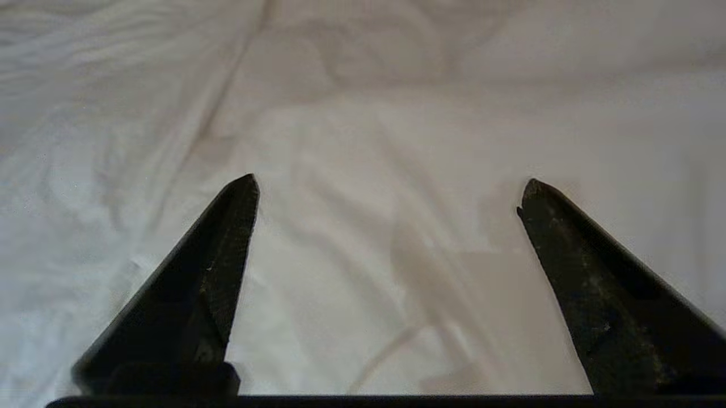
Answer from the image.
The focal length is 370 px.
more distant: the surface at (x=105, y=315) or the surface at (x=85, y=130): surface at (x=85, y=130)
depth reading for the surface at (x=84, y=164) (mm): 474
depth offset the surface at (x=216, y=62) relative to the surface at (x=266, y=360) (mm): 259
